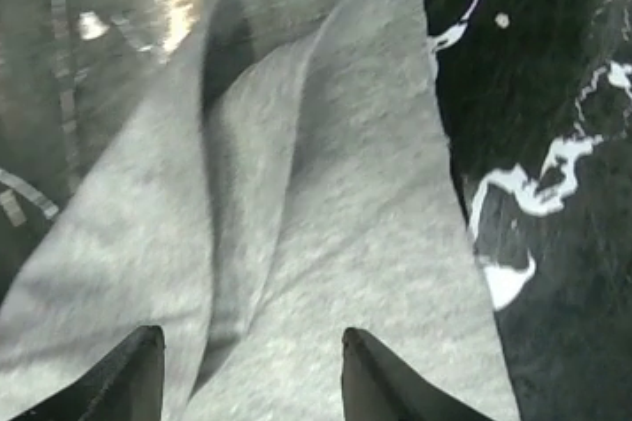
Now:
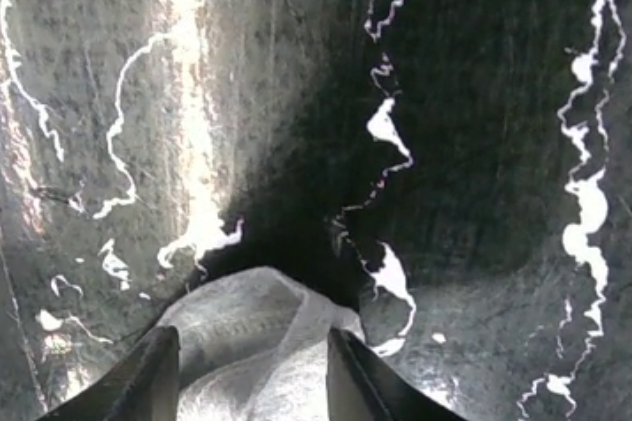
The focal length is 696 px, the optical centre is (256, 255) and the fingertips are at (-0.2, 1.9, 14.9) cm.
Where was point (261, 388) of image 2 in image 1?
[310, 89]
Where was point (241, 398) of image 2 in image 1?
[288, 105]
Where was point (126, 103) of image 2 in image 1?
out of view
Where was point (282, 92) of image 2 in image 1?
out of view
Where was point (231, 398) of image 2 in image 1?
[276, 102]
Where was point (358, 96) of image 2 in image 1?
out of view
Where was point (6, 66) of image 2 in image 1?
out of view
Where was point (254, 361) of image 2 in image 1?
[310, 45]
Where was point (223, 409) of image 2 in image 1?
[267, 116]
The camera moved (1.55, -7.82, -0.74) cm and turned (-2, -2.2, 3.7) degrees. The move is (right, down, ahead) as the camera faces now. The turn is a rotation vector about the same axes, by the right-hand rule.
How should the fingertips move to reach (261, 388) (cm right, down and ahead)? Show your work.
Same point in image 1: (310, 89)
Lens distortion: small
Without the rotation = (310, 89) rotated by (2, 2.2, -3.7) degrees = (326, 58)
Disparity in y = 58 - 388 = -330 px
Pixels from centre = 58 - 255 = -197 px
Depth = (focal length * move down - pixels from centre * move ahead) / disparity = (696 * (-7.82) - (-197) * (-0.74)) / (-330) = (-5442.72 - 145.78) / (-330) = -5588.5 / (-330) = 16.9 cm
Right of the camera = (x - centre x) * depth / focal length = (261 - 256) * 16.9 / 696 = 0.1 cm
Down from the camera = (y - centre y) * depth / focal length = (388 - 255) * 16.9 / 696 = 3.2 cm
Offset = (right, down, depth) - fingertips = (0.1, 3.2, 16.9) - (-0.2, 1.9, 14.9) = (0.3, 1.3, 2.0) cm
Between the fingers? no
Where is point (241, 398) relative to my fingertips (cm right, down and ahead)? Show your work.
Same point in image 1: (288, 105)
Lens distortion: small
Without the rotation = (288, 105) rotated by (2, 2.2, -3.7) degrees = (305, 76)
Disparity in y = 76 - 398 = -322 px
Pixels from centre = 76 - 255 = -179 px
Depth = (focal length * move down - pixels from centre * move ahead) / disparity = (696 * (-7.82) - (-179) * (-0.74)) / (-322) = (-5442.72 - 132.46) / (-322) = -5575.18 / (-322) = 17.3 cm
Right of the camera = (x - centre x) * depth / focal length = (241 - 256) * 17.3 / 696 = -0.4 cm
Down from the camera = (y - centre y) * depth / focal length = (398 - 255) * 17.3 / 696 = 3.6 cm
Offset = (right, down, depth) - fingertips = (-0.4, 3.6, 17.3) - (-0.2, 1.9, 14.9) = (-0.2, 1.7, 2.4) cm
Between the fingers? no
